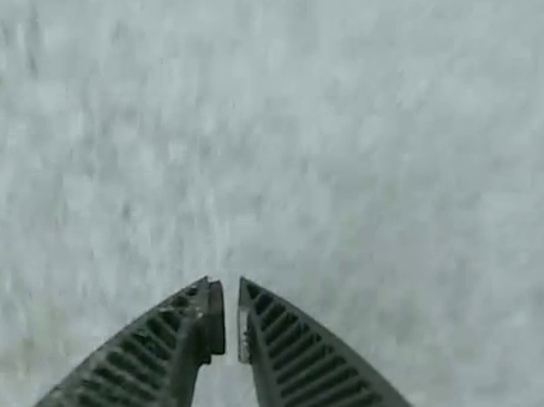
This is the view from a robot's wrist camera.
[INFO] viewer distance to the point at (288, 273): 235 millimeters
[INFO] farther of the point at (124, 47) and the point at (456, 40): the point at (456, 40)
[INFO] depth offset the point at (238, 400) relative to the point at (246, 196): -34 millimeters
